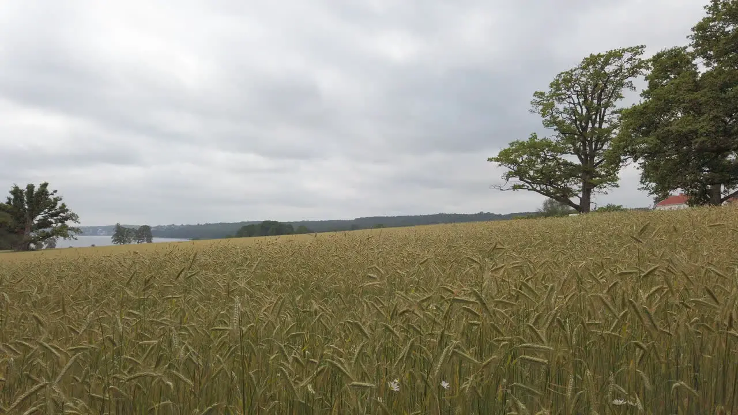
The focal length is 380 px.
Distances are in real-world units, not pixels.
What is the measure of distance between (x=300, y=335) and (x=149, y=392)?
3.22 feet

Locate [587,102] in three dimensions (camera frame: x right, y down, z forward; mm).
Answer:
(18644, -8940, 32844)

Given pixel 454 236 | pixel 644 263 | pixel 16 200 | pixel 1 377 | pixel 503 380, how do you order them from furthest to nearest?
pixel 16 200 → pixel 454 236 → pixel 644 263 → pixel 1 377 → pixel 503 380

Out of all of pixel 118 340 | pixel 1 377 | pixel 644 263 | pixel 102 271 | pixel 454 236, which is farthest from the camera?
pixel 454 236

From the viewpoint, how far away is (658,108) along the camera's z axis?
2364 centimetres

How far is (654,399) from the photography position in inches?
79.0

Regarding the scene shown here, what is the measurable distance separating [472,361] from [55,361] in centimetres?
254

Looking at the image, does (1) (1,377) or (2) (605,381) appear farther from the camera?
(1) (1,377)

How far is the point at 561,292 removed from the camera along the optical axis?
3.21 meters

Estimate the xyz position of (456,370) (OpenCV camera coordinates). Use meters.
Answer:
(0.49, 0.91, 2.14)

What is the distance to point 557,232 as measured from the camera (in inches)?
333

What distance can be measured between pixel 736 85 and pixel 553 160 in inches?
492

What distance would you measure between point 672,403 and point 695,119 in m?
26.7

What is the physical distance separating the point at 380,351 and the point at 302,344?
767 millimetres

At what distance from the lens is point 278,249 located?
8930 millimetres

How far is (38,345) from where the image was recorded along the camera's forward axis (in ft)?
7.52

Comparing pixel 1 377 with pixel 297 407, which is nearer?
pixel 297 407

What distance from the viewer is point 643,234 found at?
19.8ft

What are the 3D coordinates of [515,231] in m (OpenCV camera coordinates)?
(3.61, 0.60, 9.45)

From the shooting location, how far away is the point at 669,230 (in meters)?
6.80

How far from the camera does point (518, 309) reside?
9.29 feet

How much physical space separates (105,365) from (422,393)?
7.06 feet

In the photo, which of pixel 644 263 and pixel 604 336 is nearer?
pixel 604 336
